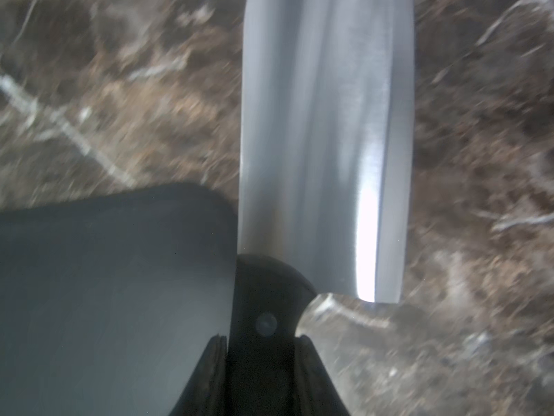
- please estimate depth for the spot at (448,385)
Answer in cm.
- 16.3 cm
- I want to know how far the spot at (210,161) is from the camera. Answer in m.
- 0.154 m
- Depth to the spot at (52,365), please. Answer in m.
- 0.137 m
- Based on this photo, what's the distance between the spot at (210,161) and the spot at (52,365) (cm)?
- 16.2 cm
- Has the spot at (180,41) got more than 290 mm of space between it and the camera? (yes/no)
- no
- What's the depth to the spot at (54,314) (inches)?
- 5.5 in
